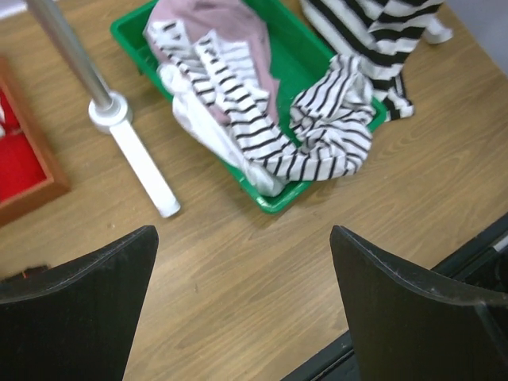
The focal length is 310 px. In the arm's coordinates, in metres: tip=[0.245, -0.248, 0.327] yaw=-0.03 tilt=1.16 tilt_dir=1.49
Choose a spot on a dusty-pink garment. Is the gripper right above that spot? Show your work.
Dusty-pink garment: at (233, 20)
Spot straight below the gripper: (225, 268)
Gap right in the picture ≈ 0.000 m
Gap up in the picture ≈ 0.373 m
Picture right, in the arm's axes = (cos(yaw), sin(yaw)) = (cos(-0.03), sin(-0.03)) = (1.000, -0.030)
Picture up, in the arm's axes = (-sin(yaw), cos(yaw)) = (0.030, 1.000)
Move = gap right × picture right + gap up × picture up = 0.000 × (1.000, -0.030) + 0.373 × (0.030, 1.000) = (0.011, 0.373) m
Goal = tip + move = (0.245, -0.248) + (0.011, 0.373) = (0.256, 0.125) m
Distance to move = √(0.011² + 0.373²) = 0.373 m
Lined up (within 0.02 m)? 0.373 ≥ 0.02, so no
